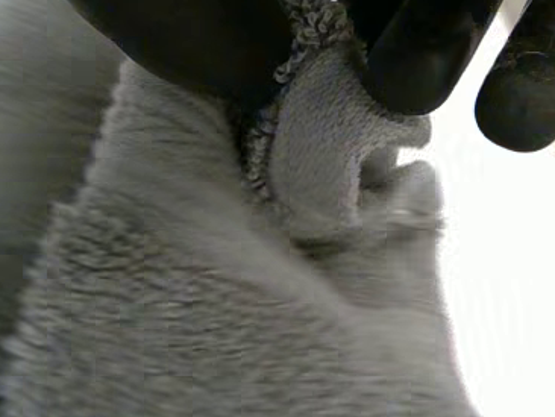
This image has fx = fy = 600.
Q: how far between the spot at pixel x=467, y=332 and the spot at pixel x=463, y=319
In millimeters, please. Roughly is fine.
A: 7
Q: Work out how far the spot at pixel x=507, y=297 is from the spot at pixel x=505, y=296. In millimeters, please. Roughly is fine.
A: 2
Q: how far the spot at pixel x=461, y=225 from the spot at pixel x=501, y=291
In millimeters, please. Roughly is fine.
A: 49
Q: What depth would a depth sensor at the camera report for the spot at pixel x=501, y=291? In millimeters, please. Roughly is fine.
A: 367
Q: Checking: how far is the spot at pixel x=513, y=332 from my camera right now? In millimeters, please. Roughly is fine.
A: 357
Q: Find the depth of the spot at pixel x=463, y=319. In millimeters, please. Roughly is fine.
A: 322
